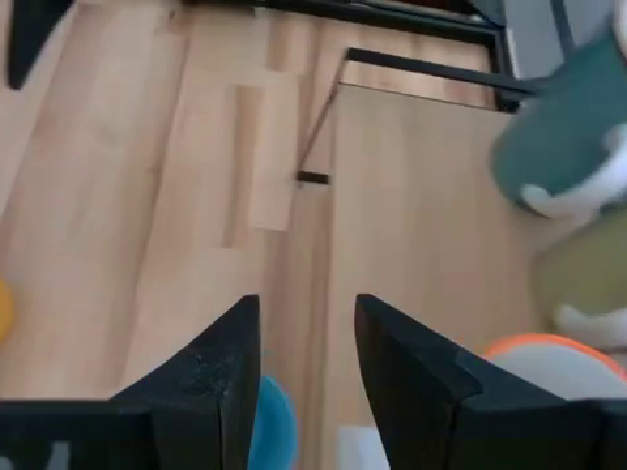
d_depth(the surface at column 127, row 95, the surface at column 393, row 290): 0.18 m
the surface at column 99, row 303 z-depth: 0.36 m
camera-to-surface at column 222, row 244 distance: 0.41 m
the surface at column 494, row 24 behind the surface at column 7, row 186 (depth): 0.21 m
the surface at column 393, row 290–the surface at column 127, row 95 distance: 0.37 m
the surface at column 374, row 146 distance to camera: 0.31 m
